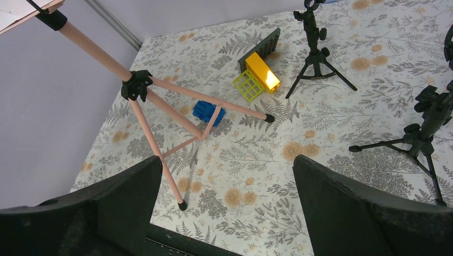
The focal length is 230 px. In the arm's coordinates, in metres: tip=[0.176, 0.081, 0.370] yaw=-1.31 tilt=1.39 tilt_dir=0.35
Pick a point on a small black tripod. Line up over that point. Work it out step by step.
Small black tripod: pixel (435, 105)
Going straight down, the gripper lands at: (311, 221)
Gap right in the image ≈ 0.186 m
Gap up in the image ≈ 0.101 m
Image right, in the arm's axes = (cos(yaw), sin(yaw)) = (cos(-1.31), sin(-1.31)) = (0.258, -0.966)
Image up, in the arm's axes = (-sin(yaw), cos(yaw)) = (0.966, 0.258)
Move = gap right × image right + gap up × image up = 0.186 × (0.258, -0.966) + 0.101 × (0.966, 0.258) = (0.146, -0.154) m
New position = tip + move = (0.176, 0.081) + (0.146, -0.154) = (0.322, -0.073) m
Length of the move = √(0.146² + (-0.154)²) = 0.212 m
Already lined up (within 0.02 m)? 0.212 ≥ 0.02, so no
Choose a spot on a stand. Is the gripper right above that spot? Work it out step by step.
Stand: pixel (315, 58)
Going straight down, the gripper lands at: (311, 221)
Gap right in the image ≈ 0.073 m
Gap up in the image ≈ 0.319 m
Image right, in the arm's axes = (cos(yaw), sin(yaw)) = (cos(-1.31), sin(-1.31)) = (0.258, -0.966)
Image up, in the arm's axes = (-sin(yaw), cos(yaw)) = (0.966, 0.258)
Move = gap right × image right + gap up × image up = 0.073 × (0.258, -0.966) + 0.319 × (0.966, 0.258) = (0.327, 0.012) m
New position = tip + move = (0.176, 0.081) + (0.327, 0.012) = (0.503, 0.093) m
Length of the move = √(0.327² + 0.012²) = 0.327 m
Lined up (within 0.02 m)? 0.327 ≥ 0.02, so no
